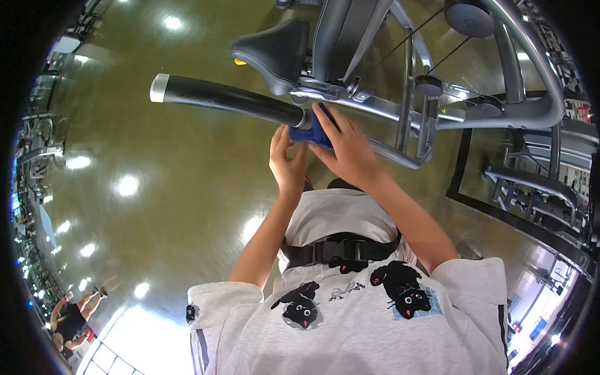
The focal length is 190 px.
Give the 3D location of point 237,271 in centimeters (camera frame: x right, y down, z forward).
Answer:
(-11.2, 14.6, 30.6)

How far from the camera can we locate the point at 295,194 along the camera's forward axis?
0.340 m

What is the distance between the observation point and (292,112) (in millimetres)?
295

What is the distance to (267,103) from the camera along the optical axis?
0.268 meters

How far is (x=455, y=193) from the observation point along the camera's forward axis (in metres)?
1.180

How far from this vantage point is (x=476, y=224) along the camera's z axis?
4.067 feet

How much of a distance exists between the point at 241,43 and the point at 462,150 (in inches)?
62.05

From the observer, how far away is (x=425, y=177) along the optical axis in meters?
1.217

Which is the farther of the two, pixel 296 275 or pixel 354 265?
pixel 296 275

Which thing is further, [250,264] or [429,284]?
[250,264]

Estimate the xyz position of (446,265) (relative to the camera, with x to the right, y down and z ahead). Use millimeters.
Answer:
(229, 120, 221)

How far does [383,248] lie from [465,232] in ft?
6.001

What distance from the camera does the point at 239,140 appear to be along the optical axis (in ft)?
3.655

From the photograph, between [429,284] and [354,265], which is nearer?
[429,284]

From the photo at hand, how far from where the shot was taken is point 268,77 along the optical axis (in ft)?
1.965

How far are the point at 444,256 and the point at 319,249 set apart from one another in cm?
22.2

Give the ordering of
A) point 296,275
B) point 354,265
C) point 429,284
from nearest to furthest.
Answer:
point 429,284 → point 354,265 → point 296,275

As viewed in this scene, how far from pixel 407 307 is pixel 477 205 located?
1749mm

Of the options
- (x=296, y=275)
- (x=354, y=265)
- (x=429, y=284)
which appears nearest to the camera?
(x=429, y=284)

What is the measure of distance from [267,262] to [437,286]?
0.274 meters

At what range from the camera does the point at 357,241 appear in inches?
11.99

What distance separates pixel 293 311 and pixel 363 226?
186mm

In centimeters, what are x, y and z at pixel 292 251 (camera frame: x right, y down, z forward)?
(-1.4, 11.7, 33.9)
